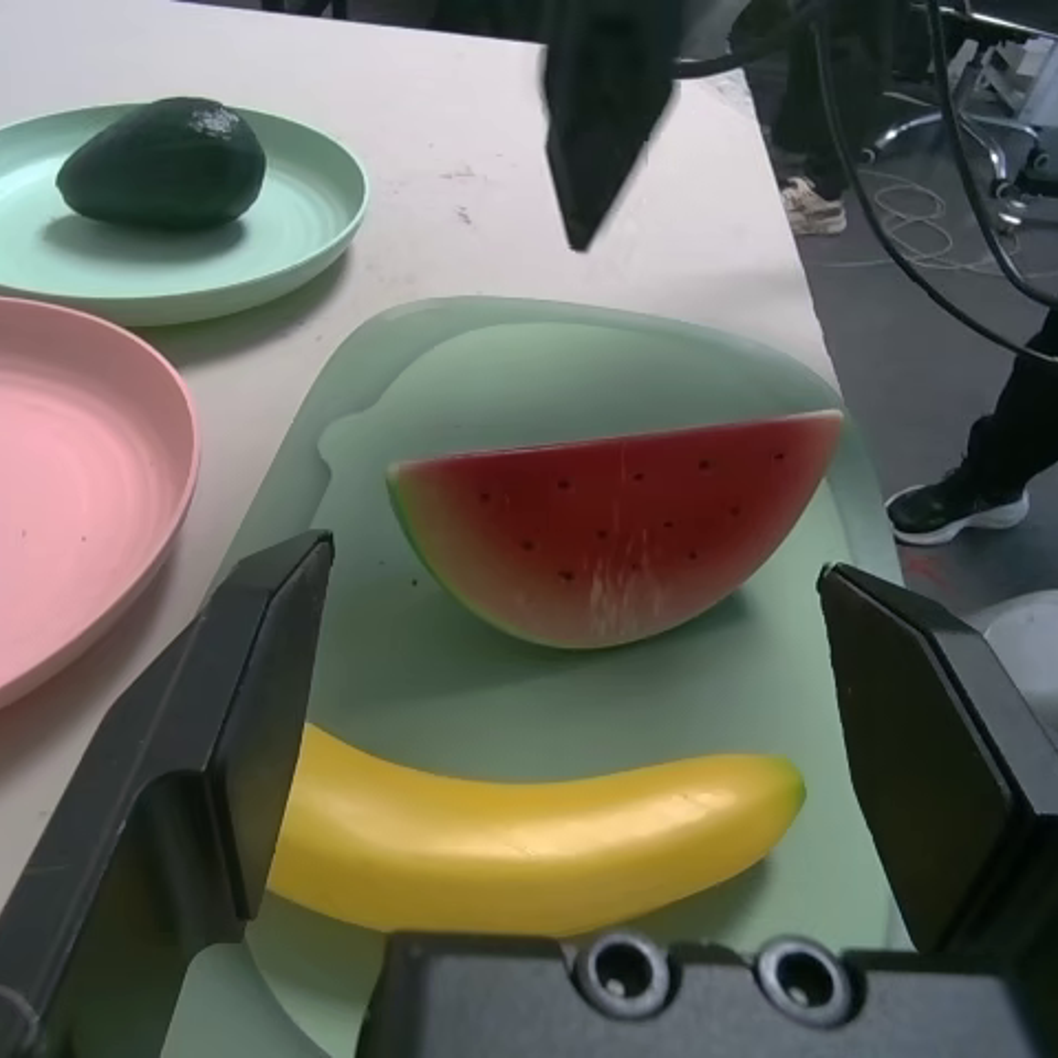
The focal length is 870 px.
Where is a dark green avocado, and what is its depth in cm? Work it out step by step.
Location: (164, 164)
Opposite edges: (160, 100), (160, 230)
Size in the image = 230 - 100 = 130 px
Actual size ≈ 5.2 cm
Distance from the camera = focal length * actual size / size in the image = 870 * 5.2 / 130 = 34.8 cm
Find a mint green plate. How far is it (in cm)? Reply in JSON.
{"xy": [23, 241], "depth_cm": 37.3}
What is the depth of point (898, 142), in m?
2.437
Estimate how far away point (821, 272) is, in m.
2.003
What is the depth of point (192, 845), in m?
0.083
